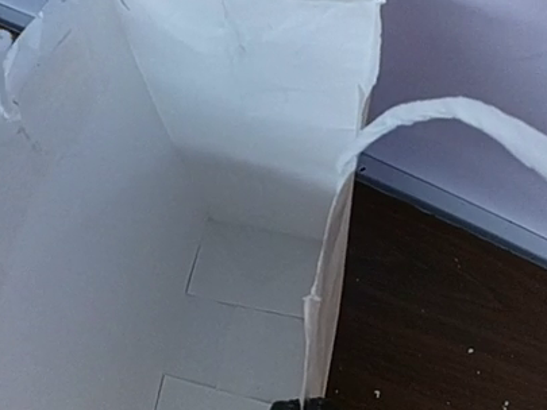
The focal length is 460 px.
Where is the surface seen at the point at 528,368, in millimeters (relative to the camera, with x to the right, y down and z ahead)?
(218, 145, 337)

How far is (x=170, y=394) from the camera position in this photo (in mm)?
325

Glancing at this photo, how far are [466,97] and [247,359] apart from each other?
0.251m

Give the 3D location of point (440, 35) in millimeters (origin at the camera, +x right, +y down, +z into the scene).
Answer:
(107, -109, 267)

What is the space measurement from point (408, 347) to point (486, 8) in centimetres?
26.1

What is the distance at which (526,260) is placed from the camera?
0.375 m

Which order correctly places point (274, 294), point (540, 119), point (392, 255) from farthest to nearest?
point (392, 255) > point (274, 294) > point (540, 119)

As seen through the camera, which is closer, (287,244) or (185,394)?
(185,394)

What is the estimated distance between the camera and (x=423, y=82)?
1.022 feet

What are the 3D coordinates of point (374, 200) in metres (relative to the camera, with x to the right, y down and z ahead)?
(0.090, -0.004, 0.403)

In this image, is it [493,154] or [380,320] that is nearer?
[493,154]

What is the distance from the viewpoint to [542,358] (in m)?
0.340

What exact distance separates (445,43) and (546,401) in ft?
1.016

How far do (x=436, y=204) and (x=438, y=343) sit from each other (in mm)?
127

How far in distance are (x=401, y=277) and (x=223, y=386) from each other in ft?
0.562

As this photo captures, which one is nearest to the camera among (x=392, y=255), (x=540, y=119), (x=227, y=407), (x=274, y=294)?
(x=540, y=119)

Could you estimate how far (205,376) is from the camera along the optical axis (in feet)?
1.081

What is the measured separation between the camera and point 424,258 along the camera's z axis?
38.0 cm

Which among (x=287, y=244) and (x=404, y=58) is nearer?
(x=404, y=58)

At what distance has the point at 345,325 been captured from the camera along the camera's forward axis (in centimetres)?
36.0

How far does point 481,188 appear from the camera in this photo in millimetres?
378

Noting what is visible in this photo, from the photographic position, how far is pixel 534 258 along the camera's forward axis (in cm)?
37.7

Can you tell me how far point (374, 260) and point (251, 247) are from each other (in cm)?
10.5
